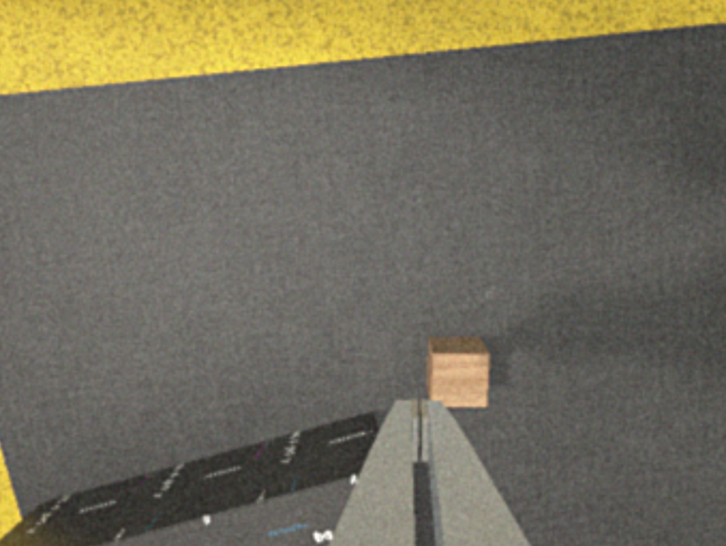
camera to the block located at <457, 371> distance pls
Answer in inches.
8.1 inches.
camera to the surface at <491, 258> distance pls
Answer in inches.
8.7 inches.
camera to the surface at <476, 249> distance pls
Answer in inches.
8.7 inches.
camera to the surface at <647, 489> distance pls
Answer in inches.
9.4 inches.
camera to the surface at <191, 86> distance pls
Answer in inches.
8.5 inches.
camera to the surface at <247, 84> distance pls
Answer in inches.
8.5 inches.
